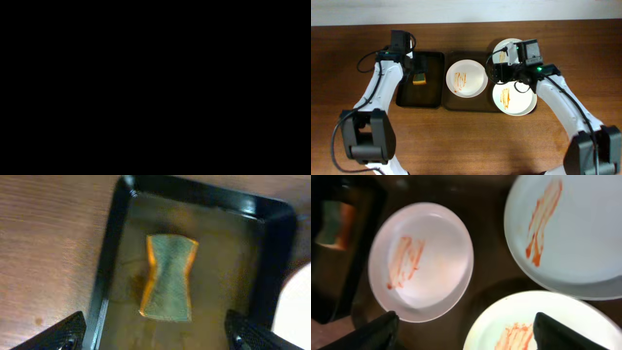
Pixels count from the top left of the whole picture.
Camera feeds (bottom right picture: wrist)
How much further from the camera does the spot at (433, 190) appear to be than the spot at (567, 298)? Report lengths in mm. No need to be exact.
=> 102mm
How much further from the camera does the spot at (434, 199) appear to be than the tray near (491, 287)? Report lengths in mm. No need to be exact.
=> 50mm
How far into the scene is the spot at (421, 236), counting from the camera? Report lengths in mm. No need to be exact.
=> 275mm
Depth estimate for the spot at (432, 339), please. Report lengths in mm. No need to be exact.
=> 244mm
